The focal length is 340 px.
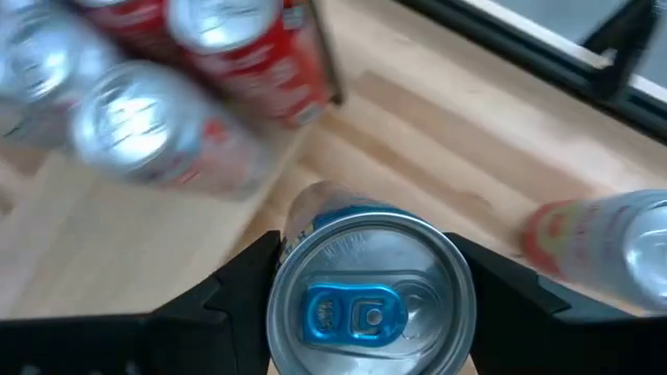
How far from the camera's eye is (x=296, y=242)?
7.9cm

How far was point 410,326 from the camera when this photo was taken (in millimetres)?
81

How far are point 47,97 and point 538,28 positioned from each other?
362 millimetres

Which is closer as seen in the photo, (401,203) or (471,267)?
(471,267)

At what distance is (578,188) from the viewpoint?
0.29 meters

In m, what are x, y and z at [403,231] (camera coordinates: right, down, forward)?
(0.015, 0.011, 0.080)

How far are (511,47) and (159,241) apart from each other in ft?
1.15

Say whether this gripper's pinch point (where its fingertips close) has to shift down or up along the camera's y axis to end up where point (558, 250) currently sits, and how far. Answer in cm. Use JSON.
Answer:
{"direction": "down", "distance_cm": 2.4}

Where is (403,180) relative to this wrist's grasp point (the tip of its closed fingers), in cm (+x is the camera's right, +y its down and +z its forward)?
(4.8, -2.4, 20.0)

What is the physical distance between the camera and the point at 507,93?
11.94 inches

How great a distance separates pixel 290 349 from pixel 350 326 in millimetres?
15

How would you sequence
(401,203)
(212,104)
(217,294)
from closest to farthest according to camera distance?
(217,294)
(212,104)
(401,203)

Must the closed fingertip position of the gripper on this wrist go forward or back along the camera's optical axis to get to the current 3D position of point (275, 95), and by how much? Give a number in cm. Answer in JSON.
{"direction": "forward", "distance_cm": 9.3}

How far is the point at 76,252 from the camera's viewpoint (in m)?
0.30

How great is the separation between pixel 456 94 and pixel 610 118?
0.13 meters

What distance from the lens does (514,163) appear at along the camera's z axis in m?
0.30

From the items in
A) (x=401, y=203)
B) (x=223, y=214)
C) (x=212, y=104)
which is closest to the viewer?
(x=212, y=104)

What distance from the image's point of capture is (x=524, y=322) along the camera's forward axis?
65mm

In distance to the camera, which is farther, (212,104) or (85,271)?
(85,271)

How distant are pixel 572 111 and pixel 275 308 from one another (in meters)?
0.32

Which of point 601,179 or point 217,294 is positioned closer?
point 217,294

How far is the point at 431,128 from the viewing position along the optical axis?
12.20 inches

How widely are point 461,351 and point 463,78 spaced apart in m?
0.28

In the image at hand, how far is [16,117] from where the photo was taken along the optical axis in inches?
7.15

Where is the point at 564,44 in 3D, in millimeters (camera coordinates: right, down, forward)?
(195, -124, 290)

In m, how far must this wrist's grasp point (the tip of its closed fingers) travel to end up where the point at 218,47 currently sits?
0.12

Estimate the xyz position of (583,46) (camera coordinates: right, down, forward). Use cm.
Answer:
(21.9, -12.7, 30.0)
